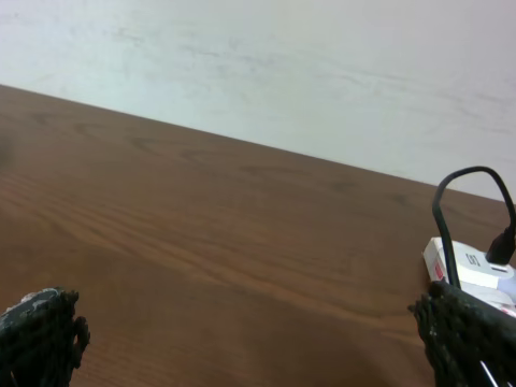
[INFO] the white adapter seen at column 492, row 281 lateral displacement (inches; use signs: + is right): 9
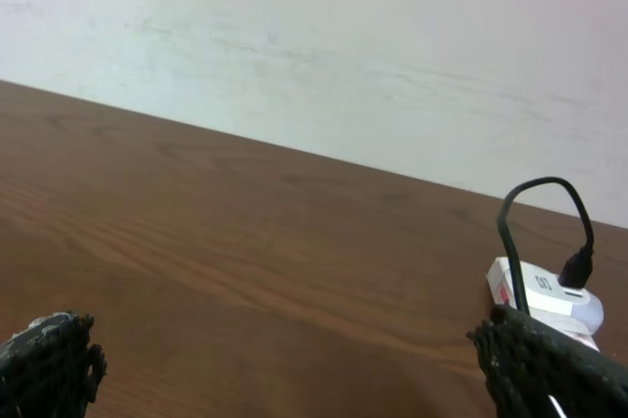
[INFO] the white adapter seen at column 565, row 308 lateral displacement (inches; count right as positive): 9
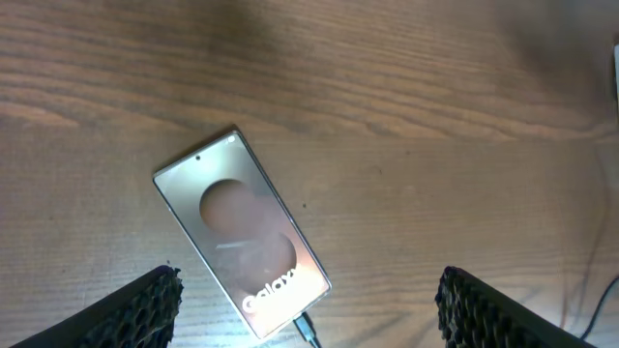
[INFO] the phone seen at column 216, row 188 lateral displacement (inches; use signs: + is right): -3
